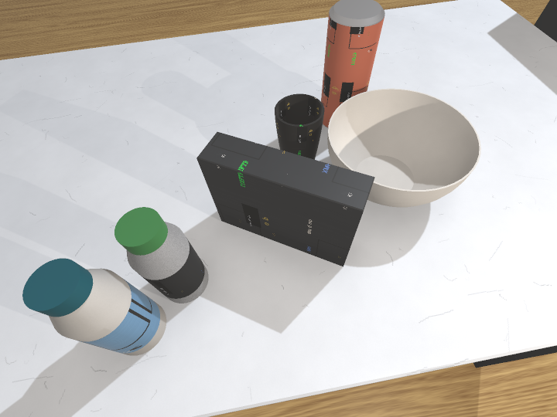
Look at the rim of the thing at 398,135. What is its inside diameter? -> 13.6 cm
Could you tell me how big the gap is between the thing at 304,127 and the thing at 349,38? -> 3.7 cm
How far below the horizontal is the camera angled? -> 57°
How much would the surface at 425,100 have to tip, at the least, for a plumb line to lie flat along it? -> 3°
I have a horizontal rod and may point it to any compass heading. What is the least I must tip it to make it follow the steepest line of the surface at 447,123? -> 80°
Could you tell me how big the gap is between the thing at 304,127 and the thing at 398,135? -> 0.7 cm
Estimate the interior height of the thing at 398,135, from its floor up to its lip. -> 6.4 cm
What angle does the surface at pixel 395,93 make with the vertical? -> 3°
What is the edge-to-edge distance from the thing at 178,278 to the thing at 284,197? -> 4.8 cm
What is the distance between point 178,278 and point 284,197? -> 10.2 cm
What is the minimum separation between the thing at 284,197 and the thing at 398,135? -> 2.1 cm
